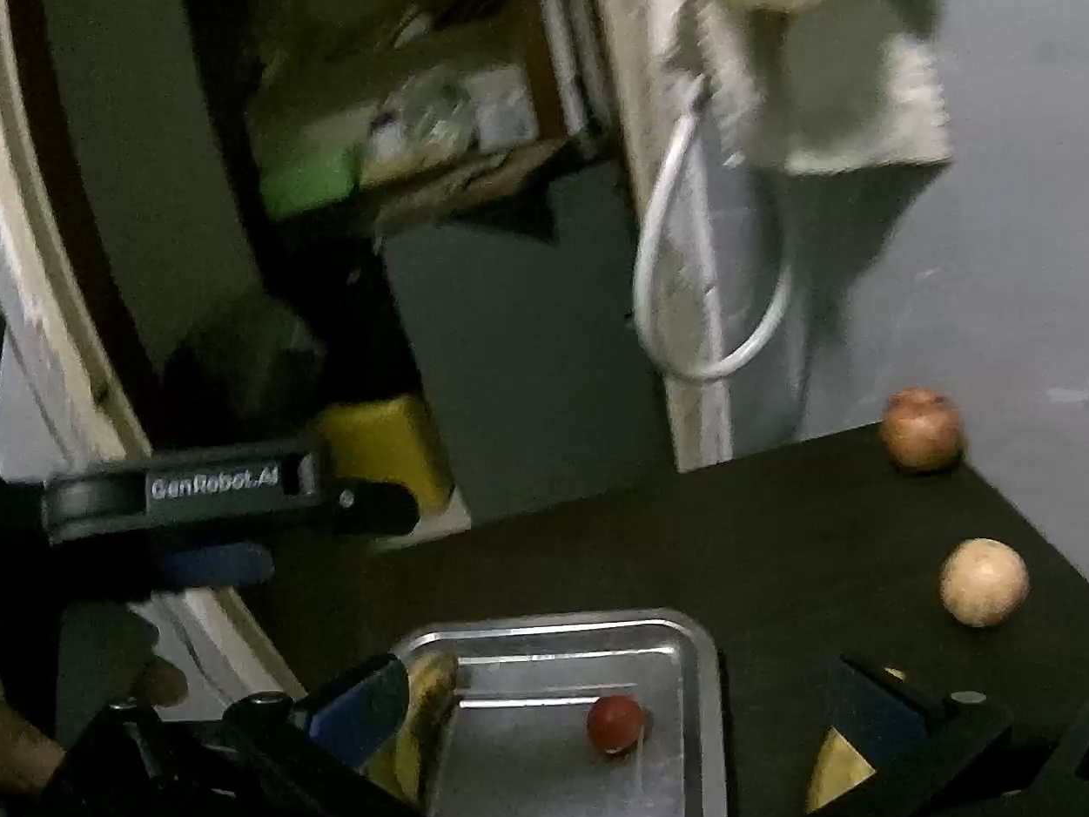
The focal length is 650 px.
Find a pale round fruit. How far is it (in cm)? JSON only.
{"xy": [983, 583], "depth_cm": 32.3}
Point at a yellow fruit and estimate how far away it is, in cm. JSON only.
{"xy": [837, 766], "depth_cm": 26.4}
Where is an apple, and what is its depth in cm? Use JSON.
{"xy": [922, 430], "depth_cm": 43.4}
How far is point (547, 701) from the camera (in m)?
0.359
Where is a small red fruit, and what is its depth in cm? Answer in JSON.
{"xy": [615, 724], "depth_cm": 31.4}
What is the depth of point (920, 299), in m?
0.468
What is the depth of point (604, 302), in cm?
109.1
